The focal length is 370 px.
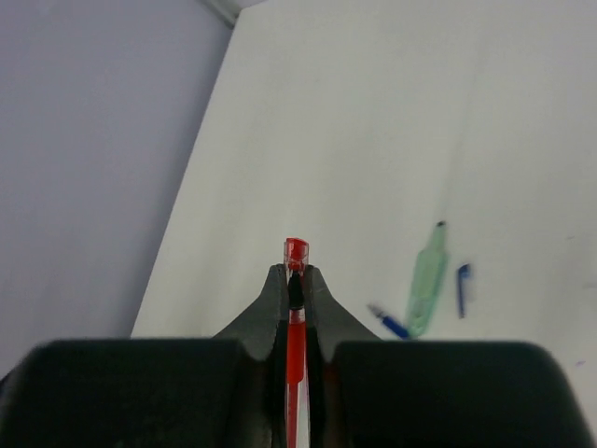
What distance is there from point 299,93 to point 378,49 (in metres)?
0.131

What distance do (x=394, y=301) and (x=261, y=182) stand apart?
10.77 inches

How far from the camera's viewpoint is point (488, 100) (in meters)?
0.377

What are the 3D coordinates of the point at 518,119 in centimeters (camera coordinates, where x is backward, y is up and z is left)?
(-35.4, 10.7, -21.1)

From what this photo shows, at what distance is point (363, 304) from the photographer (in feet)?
1.316

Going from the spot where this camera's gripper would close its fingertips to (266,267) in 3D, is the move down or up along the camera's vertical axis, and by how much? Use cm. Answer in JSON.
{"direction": "down", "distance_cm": 3.4}

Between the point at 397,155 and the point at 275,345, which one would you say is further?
the point at 397,155

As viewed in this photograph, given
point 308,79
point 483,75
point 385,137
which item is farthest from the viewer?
point 308,79

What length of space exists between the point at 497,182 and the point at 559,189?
50mm

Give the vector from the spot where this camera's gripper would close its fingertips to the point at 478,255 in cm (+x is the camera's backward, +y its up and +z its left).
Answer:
(-19.5, -0.6, -16.9)

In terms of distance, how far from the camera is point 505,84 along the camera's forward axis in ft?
1.217

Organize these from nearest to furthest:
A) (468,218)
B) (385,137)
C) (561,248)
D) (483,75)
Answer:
1. (561,248)
2. (468,218)
3. (483,75)
4. (385,137)

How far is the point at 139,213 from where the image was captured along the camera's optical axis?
0.675 meters

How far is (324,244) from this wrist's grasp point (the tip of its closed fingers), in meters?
0.306

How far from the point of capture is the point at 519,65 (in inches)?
14.45

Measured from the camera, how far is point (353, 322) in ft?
0.293

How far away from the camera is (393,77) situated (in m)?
0.458

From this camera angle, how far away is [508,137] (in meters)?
0.355

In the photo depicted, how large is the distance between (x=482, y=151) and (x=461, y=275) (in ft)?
0.421

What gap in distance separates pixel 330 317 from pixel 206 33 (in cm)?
76.7

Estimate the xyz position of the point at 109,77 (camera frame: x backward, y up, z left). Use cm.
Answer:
(-59.6, 24.7, 31.7)

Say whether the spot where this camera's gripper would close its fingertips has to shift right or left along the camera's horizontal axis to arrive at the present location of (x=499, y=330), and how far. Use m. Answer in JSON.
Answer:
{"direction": "right", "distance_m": 0.175}

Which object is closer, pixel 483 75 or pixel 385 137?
pixel 483 75

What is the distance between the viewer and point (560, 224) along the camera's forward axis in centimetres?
31.1

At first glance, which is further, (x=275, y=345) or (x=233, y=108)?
(x=233, y=108)

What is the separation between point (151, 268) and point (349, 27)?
54.9cm

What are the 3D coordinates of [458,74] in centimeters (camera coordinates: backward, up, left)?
(-40.5, 17.2, -17.5)
